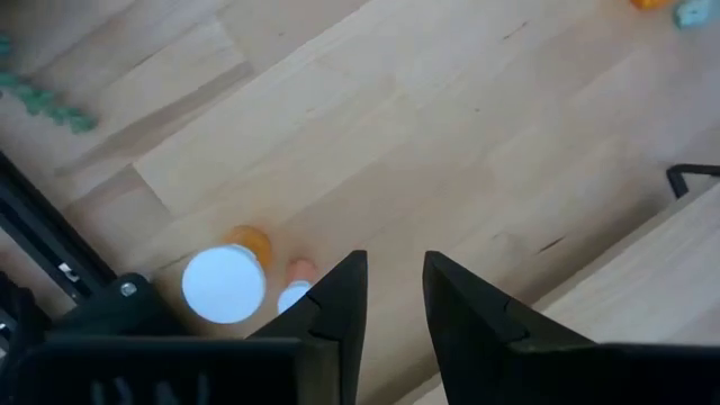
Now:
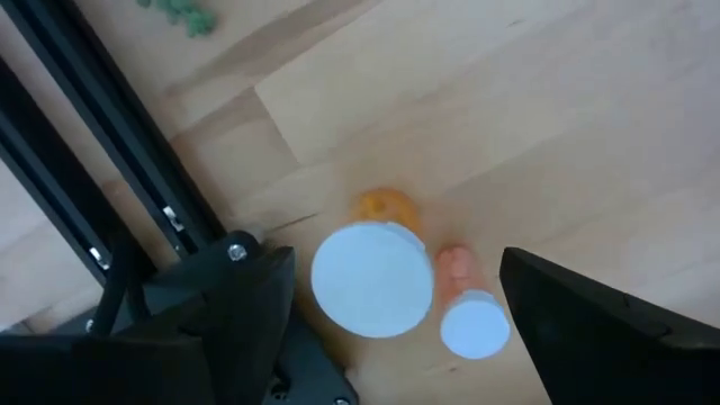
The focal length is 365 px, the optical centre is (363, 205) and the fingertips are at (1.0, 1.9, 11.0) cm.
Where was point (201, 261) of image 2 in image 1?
[97, 301]
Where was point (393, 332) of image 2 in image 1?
[239, 319]
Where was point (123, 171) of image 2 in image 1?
[18, 240]
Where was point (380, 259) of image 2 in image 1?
[227, 269]
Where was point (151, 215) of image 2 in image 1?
[47, 273]
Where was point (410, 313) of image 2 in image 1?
[250, 301]
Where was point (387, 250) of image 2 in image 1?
[230, 264]
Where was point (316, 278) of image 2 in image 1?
[186, 289]
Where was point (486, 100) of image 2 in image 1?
[304, 156]
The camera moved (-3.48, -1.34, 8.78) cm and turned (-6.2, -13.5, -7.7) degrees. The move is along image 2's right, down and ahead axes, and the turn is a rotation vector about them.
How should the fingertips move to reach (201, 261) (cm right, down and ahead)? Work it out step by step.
Match in image 1: (97, 301)
Lens distortion: small
Without the rotation = (97, 301) rotated by (6.2, 13.5, 7.7) degrees = (208, 225)
Shift in y = 225 − 261 = -36 px
Pixels from centre = 225 − 205 = 20 px
Depth = (focal length × move down − pixels from centre × move ahead) / shift = (365 × (-1.34) − 20 × 8.78) / (-36) = (-489.1 − 175.6) / (-36) = -664.7 / (-36) = 18.5 cm
Right of the camera = (x − centre x) × depth / focal length = (201 − 363) × 18.5 / 365 = -8.2 cm
Down from the camera = (y − centre y) × depth / focal length = (261 − 205) × 18.5 / 365 = 2.8 cm
Offset = (right, down, depth) − fingertips = (-8.2, 2.8, 18.5) − (1.0, 1.9, 11.0) = (-9.2, 0.9, 7.5) cm
If I closed now, would that point be between the fingertips? no
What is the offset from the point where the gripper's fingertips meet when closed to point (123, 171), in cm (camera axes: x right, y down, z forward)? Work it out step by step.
Match in image 1: (18, 240)
Lens distortion: small
Without the rotation = (18, 240) rotated by (6.2, 13.5, 7.7) degrees = (154, 164)
Shift in x = 154 − 123 = 31 px
Pixels from centre = 154 − 363 = -209 px
Depth = (focal length × move right − pixels from centre × move ahead) / shift = (365 × (-3.48) − (-209) × 8.78) / 31 = (-1270.2 − (-1835.02)) / 31 = 564.82 / 31 = 18.2 cm
Right of the camera = (x − centre x) × depth / focal length = (123 − 363) × 18.2 / 365 = -12.0 cm
Down from the camera = (y − centre y) × depth / focal length = (171 − 205) × 18.2 / 365 = -1.7 cm
Offset = (right, down, depth) − fingertips = (-12.0, -1.7, 18.2) − (1.0, 1.9, 11.0) = (-13.0, -3.6, 7.2) cm
If I closed now, would that point be between the fingertips? no
